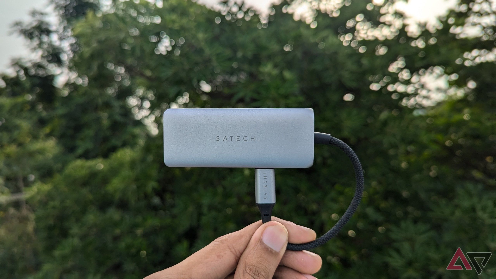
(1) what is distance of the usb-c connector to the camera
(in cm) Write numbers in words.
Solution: Twenty-two centimetres
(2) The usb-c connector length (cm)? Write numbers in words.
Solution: Three centimetres
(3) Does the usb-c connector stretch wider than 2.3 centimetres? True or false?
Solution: False
